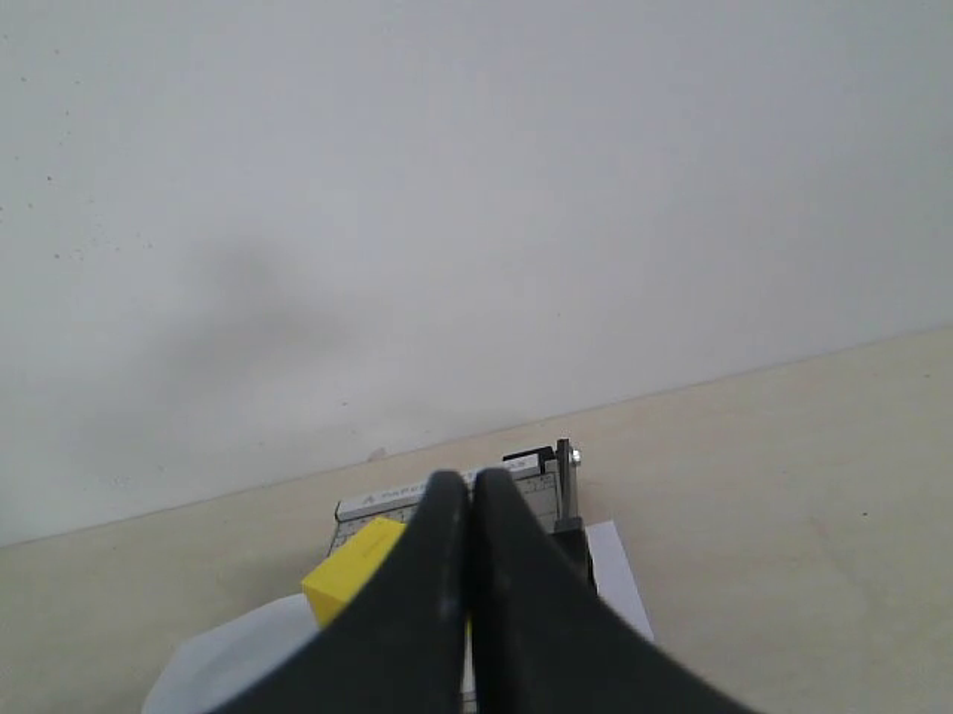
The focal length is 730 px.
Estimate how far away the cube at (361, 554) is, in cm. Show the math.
Real span ≈ 6.4 cm
Opposite edges: (311, 605), (396, 521)
Span in the image = √((396 − 311)² + (605 − 521)²) = 120 px
Depth = focal length × real span ÷ span in the image = 730 × 6.4 ÷ 120 = 38.9 cm
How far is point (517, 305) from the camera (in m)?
0.659
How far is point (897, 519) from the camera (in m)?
0.449
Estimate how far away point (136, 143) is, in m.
0.628
